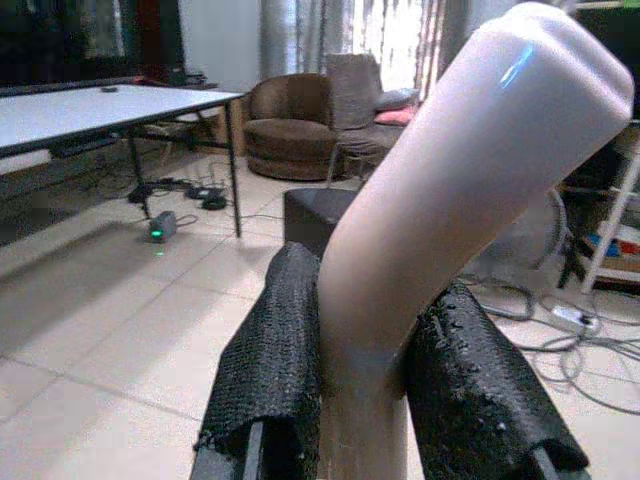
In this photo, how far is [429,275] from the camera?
65 millimetres

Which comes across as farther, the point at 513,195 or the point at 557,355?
the point at 557,355

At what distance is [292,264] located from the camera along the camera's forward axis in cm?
8.1

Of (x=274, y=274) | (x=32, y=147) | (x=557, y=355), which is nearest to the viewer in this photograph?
(x=274, y=274)

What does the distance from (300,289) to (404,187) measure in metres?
0.03

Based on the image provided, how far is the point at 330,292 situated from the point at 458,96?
38mm

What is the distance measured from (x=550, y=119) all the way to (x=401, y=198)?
24 mm

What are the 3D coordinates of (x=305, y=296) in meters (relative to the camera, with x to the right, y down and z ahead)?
(-0.002, 0.011, 0.070)

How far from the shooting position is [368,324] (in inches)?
2.70

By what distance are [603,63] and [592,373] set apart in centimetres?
135.1

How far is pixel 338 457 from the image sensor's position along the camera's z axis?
0.09m

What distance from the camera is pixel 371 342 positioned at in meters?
0.07

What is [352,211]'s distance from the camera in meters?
0.07

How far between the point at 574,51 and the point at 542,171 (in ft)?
0.06

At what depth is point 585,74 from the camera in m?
0.06

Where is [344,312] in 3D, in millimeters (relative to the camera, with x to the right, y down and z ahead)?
(5, 13, 70)

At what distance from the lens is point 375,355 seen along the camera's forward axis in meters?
0.07

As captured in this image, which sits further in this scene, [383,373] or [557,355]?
[557,355]

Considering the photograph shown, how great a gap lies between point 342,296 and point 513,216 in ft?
0.10

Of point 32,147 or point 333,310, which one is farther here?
point 32,147

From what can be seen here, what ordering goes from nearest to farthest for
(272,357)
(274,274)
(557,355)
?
1. (272,357)
2. (274,274)
3. (557,355)

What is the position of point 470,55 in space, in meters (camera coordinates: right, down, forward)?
(0.024, -0.028, 0.063)

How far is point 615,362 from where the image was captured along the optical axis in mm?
1163
